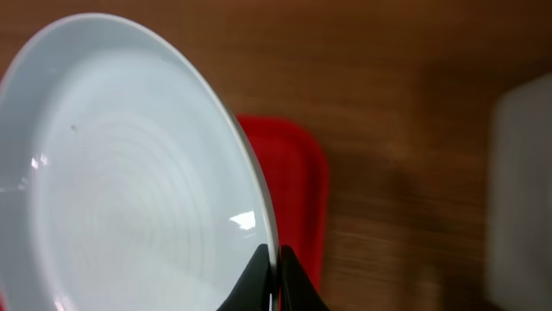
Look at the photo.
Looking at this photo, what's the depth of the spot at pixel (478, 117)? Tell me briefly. Estimated at 9.1 in.
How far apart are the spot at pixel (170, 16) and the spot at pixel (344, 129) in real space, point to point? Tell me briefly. Roughly 8.0 in.
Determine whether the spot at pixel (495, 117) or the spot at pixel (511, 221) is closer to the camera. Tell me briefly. It's the spot at pixel (511, 221).
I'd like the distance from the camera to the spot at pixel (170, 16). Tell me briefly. About 10.9 in from the camera.
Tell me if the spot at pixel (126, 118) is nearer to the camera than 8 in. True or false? true
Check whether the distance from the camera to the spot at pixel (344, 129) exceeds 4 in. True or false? true
